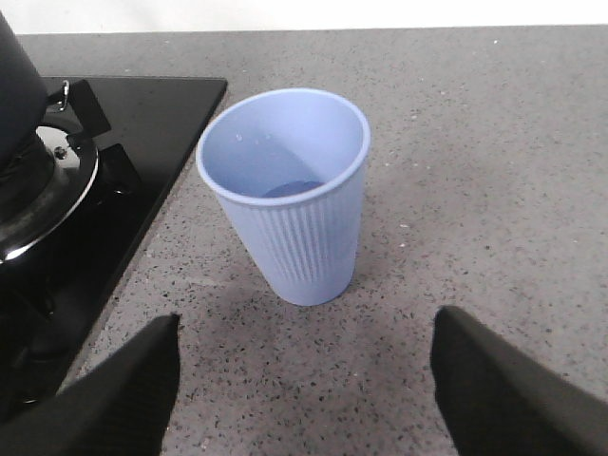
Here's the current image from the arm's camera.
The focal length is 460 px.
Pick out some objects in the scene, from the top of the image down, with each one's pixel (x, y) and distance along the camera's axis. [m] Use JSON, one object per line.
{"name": "light blue plastic cup", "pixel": [285, 167], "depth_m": 0.256}
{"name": "black gas stove", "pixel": [54, 287], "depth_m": 0.308}

